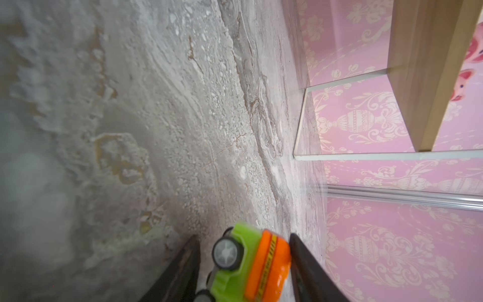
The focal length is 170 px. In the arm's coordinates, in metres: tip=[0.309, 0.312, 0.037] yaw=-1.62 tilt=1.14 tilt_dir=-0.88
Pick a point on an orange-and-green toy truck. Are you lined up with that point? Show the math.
Orange-and-green toy truck: pixel (250, 254)
Spot straight below the gripper: (242, 244)
Gap right in the picture ≈ -0.014 m (measured in the arm's xy plane; from this camera angle, the point appears right of the landing spot)
Gap up in the picture ≈ 0.002 m
Picture right, in the arm's axes = (cos(yaw), sin(yaw)) = (cos(-1.62), sin(-1.62)) = (-0.049, -0.999)
Picture up, in the arm's axes = (-sin(yaw), cos(yaw)) = (0.999, -0.049)
Move = gap right × picture right + gap up × picture up = -0.014 × (-0.049, -0.999) + 0.002 × (0.999, -0.049) = (0.003, 0.014) m
Goal = tip + move = (0.309, 0.312) + (0.003, 0.014) = (0.312, 0.326) m
Distance to move = √(0.003² + 0.014²) = 0.014 m
Lined up (within 0.02 m)? 0.014 < 0.02, so yes
